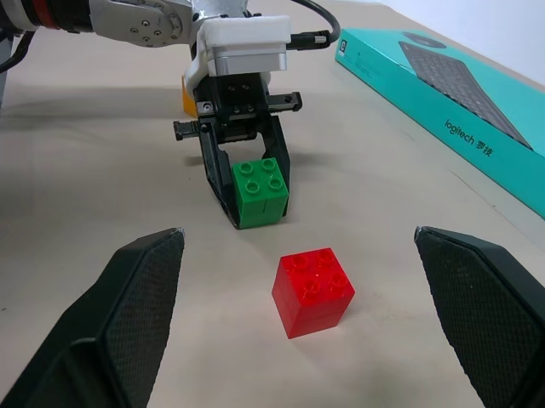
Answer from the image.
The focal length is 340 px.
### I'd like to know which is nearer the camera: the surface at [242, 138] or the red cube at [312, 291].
red cube at [312, 291]

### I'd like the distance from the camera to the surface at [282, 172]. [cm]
24.5

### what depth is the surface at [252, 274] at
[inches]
8.3

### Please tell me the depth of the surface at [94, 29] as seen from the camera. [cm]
25.6

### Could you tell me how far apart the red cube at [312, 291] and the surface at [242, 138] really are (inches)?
5.8

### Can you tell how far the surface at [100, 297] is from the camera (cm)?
6.1

